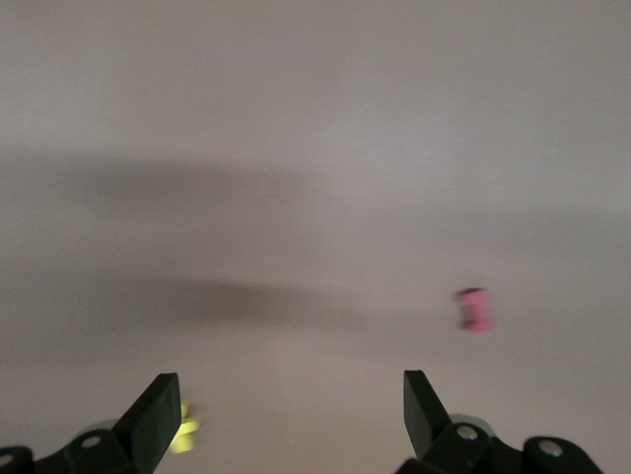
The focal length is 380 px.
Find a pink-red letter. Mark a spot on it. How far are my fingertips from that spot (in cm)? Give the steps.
Where the fingertips would meet: pixel (292, 377), depth ≈ 16.4 cm
Pink-red letter: pixel (476, 309), depth ≈ 28.4 cm
Ahead = object depth - fingertip depth = 28.4 - 16.4 = 12.0 cm
Right of the fingertips ≈ 13.0 cm
Down from the fingertips ≈ -0.7 cm
Straight-line distance = √(ahead² + right² + down²) = √(12.0² + 13.0² + (-0.7)²) = 17.7 cm
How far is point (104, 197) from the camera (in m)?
0.249
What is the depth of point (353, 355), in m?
0.283
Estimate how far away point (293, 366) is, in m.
0.280
